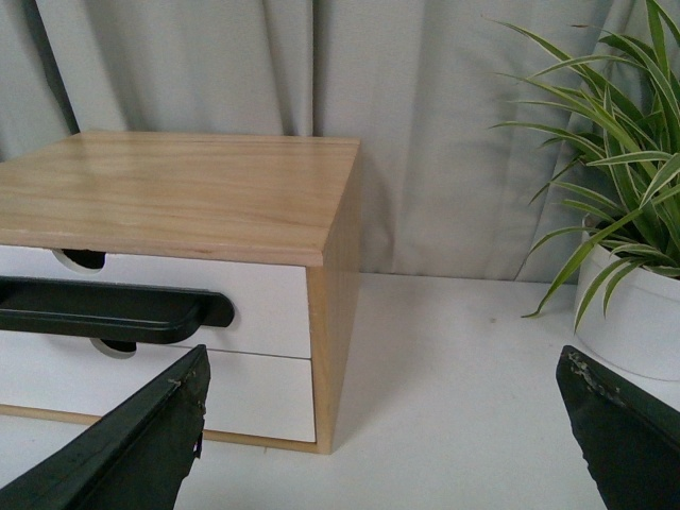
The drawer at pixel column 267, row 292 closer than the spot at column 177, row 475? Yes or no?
No
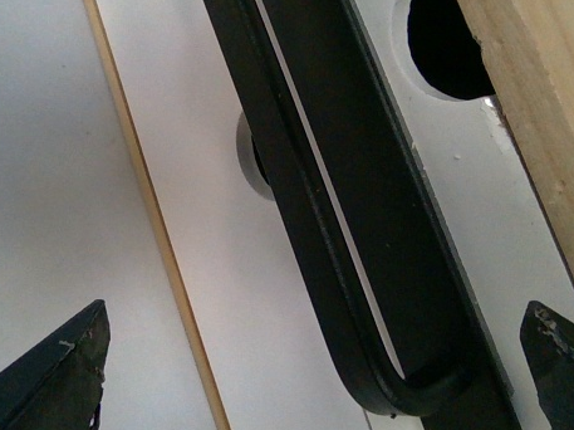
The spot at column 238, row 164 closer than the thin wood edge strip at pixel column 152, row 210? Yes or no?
Yes
